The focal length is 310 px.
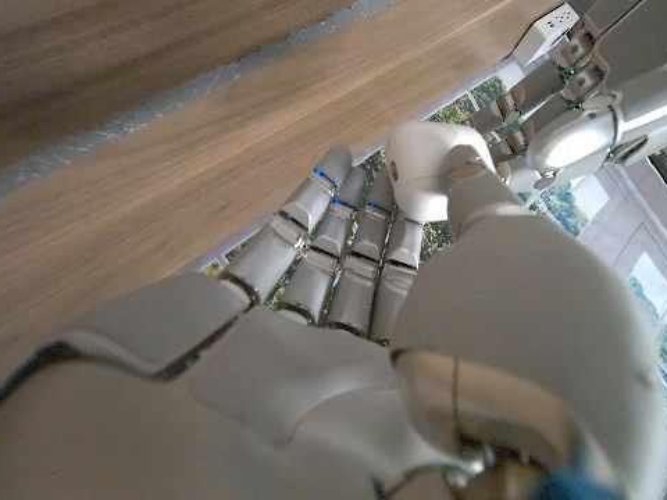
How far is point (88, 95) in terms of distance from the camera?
0.695ft

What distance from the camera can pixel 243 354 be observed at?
0.066 metres

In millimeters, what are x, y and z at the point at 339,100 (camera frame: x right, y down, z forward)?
(10, -172, 393)

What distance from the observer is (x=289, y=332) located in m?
0.075

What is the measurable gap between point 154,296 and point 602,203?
2.995 ft

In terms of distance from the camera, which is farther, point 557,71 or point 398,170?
point 557,71

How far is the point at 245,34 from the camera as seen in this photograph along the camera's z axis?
24.4 centimetres

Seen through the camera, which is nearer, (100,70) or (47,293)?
(100,70)

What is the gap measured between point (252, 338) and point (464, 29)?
553 millimetres

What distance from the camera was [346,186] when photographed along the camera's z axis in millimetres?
147

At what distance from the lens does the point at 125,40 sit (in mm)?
201

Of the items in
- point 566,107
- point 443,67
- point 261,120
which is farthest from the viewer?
point 443,67

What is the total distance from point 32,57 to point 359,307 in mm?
209

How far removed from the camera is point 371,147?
0.567 meters

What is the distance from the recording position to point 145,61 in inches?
8.54

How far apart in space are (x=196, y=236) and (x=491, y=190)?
0.407 meters

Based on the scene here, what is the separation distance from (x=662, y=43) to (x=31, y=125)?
1.156 feet

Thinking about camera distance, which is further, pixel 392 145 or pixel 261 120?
pixel 261 120

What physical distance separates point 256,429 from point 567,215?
79.7 centimetres

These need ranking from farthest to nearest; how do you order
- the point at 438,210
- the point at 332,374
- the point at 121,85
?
1. the point at 121,85
2. the point at 438,210
3. the point at 332,374

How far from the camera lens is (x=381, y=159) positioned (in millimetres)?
566

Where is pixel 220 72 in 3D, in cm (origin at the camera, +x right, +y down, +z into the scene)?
(-8.6, -12.7, 25.7)

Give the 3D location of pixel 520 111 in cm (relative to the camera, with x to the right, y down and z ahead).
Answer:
(13.6, -9.3, 21.3)
